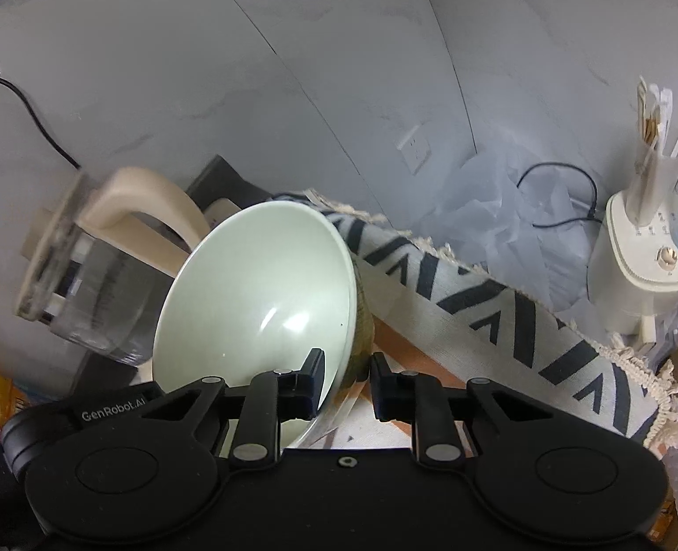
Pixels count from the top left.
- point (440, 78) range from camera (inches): 24.8
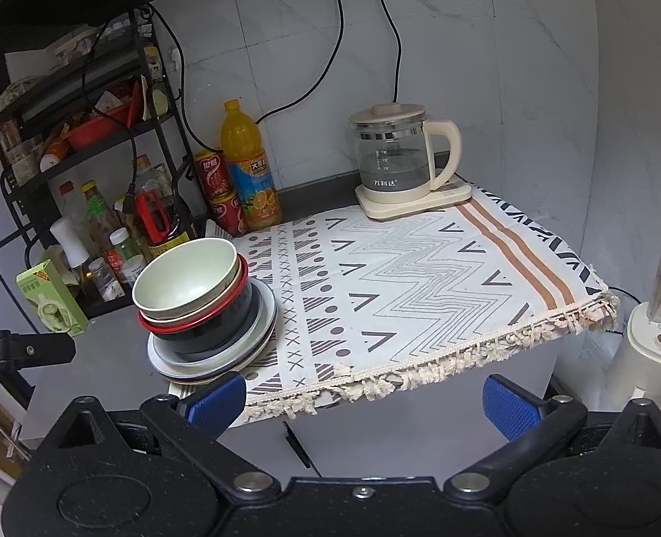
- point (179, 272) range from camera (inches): 19.6
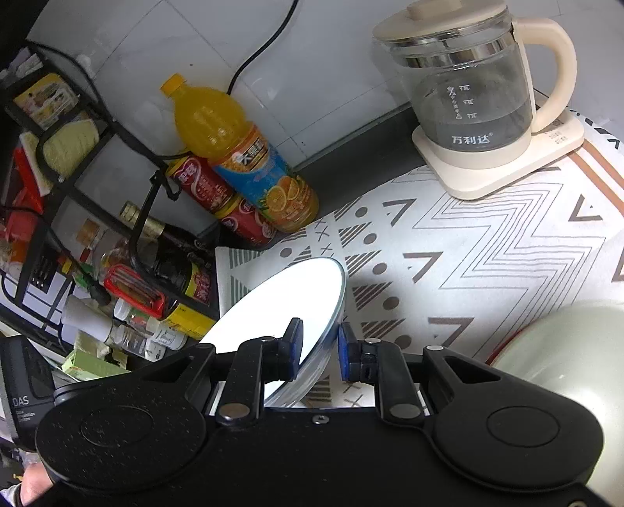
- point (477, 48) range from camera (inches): 6.7
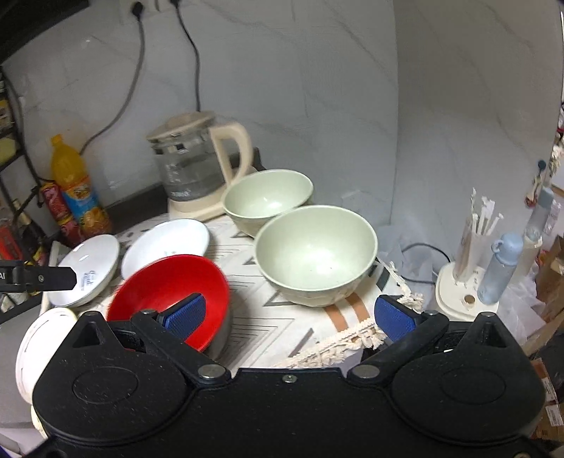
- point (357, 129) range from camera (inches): 31.5
